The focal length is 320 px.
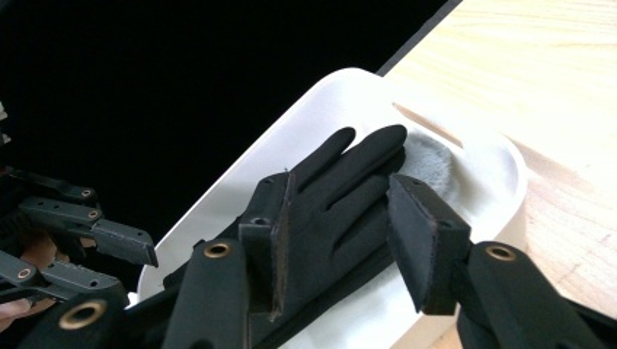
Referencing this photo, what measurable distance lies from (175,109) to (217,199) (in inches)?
26.05

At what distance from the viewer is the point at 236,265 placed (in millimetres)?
64

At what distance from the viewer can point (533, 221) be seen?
0.221m

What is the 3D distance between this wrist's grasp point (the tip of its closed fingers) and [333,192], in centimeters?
10.2

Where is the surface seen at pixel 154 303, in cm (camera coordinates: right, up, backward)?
(-3.0, -2.6, -6.2)

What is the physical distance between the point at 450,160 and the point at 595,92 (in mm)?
133

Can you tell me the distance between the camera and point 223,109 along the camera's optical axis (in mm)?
922

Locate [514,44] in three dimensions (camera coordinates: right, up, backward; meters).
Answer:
(0.203, 0.128, -0.309)

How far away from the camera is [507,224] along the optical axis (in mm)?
142

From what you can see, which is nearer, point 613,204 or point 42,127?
point 613,204

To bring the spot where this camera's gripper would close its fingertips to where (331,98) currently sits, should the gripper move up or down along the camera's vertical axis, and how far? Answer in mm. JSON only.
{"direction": "up", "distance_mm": 77}

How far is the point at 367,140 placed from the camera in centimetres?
23.0

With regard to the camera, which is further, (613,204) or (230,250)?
(613,204)

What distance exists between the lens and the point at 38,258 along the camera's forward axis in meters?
0.210

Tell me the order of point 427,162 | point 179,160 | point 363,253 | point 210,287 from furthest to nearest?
point 179,160 > point 427,162 > point 363,253 > point 210,287

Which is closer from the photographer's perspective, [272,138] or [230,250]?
[230,250]

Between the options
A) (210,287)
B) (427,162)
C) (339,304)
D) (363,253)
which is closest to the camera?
(210,287)

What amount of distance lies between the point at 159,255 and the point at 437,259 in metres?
0.286

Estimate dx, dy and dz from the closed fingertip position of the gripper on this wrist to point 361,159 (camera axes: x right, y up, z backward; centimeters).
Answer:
(2.8, 1.7, -10.8)

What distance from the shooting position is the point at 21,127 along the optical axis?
0.728 m

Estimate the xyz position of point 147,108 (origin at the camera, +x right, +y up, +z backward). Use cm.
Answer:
(-42.6, 17.6, -83.7)

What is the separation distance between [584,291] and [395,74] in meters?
0.280

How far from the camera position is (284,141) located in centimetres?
30.1

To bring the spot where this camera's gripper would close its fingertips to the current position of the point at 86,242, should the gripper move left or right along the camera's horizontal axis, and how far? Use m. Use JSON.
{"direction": "left", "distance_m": 0.159}

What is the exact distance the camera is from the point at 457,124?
0.620 ft

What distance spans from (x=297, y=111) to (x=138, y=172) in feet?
2.561

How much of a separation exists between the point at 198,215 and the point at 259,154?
3.27 inches
